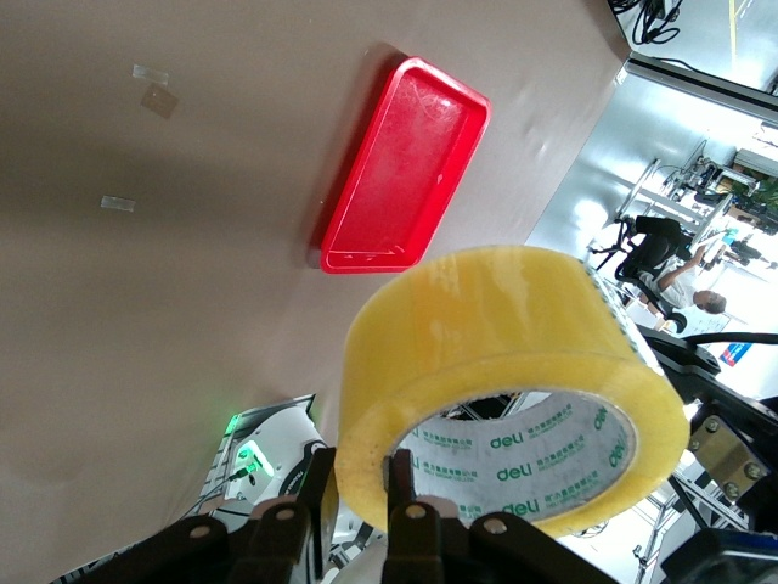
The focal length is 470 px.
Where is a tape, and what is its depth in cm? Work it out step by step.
Pixel: (490, 321)
Endpoints: (343, 383), (678, 397)
Apparent size = sqrt((678 - 343)^2 + (397 - 383)^2) = 335 px
Actual size ≈ 9.2 cm
Distance from the camera = focal length * actual size / apparent size = 470 * 9.2 / 335 = 12.9 cm
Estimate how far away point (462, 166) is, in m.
0.859
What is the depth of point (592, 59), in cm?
105.9
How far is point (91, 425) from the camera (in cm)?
62.1
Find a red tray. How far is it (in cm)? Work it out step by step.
Pixel: (428, 124)
Endpoints: (354, 273), (449, 77)
Apparent size = sqrt((449 - 354)^2 + (273 - 77)^2) = 218 px
Actual size ≈ 34.5 cm
Distance from the camera = focal length * actual size / apparent size = 470 * 34.5 / 218 = 74.4 cm
